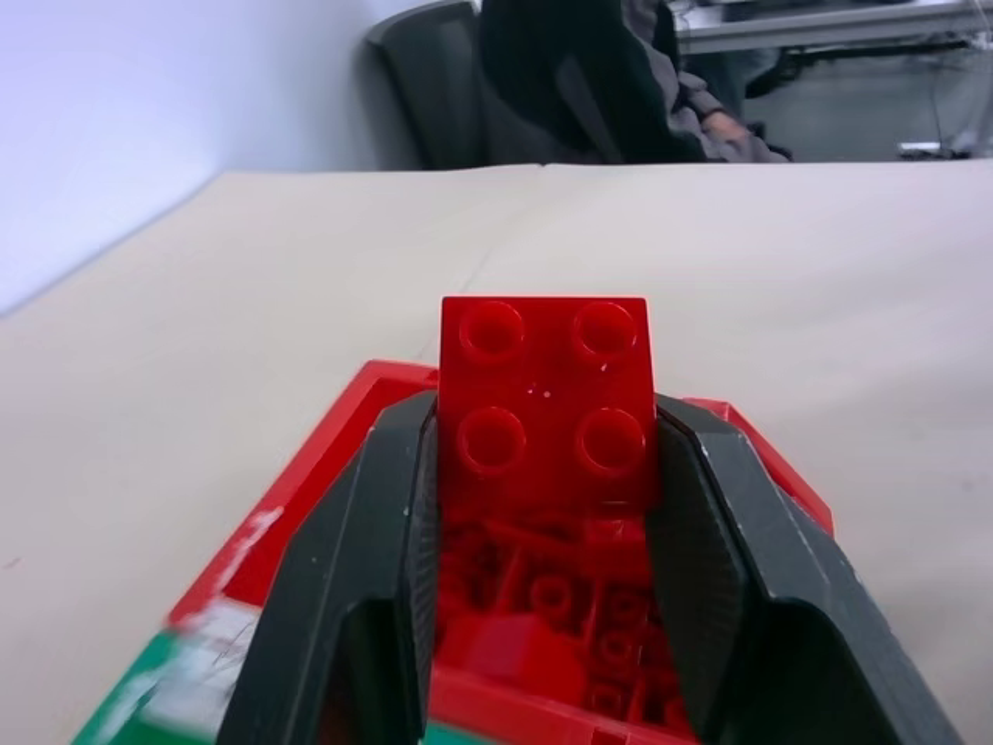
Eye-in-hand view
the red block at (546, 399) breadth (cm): 3.2
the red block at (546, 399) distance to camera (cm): 9.1
